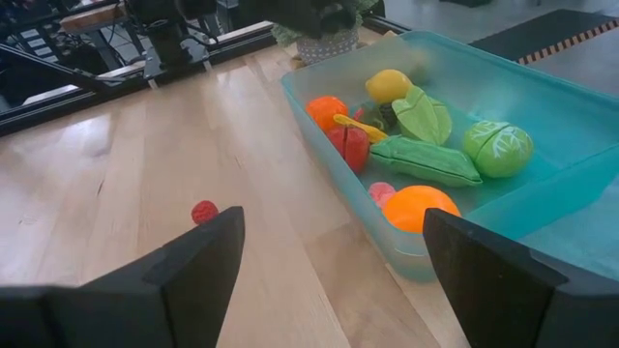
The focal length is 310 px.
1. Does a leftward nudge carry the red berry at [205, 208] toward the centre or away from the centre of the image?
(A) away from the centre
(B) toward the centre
A
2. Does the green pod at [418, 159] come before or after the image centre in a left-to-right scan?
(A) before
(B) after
B
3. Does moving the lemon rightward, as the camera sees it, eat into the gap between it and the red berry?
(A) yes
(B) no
B
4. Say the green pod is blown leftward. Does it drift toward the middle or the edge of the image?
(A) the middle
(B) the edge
A
